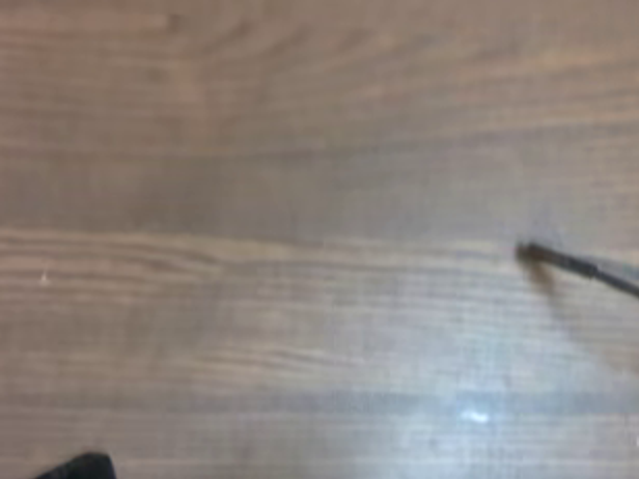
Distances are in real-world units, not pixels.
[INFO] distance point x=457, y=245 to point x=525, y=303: 4.3 cm
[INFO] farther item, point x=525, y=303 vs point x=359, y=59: point x=359, y=59
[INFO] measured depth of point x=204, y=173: 33.5 cm
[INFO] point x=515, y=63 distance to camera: 35.6 cm
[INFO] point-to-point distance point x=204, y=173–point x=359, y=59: 10.0 cm
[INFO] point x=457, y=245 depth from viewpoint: 31.7 cm
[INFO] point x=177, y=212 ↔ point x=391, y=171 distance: 10.1 cm
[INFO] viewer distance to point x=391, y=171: 33.3 cm
